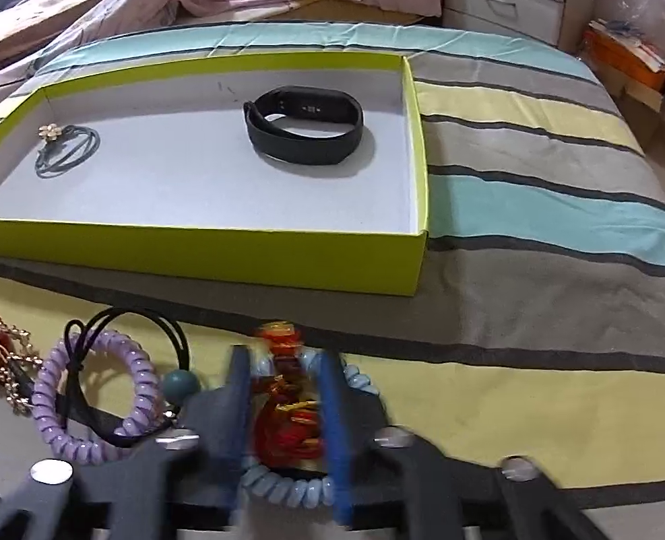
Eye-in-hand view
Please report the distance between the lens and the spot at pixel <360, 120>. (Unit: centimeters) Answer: 20.5 cm
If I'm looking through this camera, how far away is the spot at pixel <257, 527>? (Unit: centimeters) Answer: 10.6 cm
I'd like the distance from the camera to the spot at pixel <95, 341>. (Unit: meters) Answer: 0.137 m
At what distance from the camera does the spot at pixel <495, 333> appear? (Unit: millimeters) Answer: 146 mm
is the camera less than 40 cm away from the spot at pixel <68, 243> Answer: Yes
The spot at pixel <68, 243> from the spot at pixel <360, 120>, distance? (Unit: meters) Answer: 0.154 m
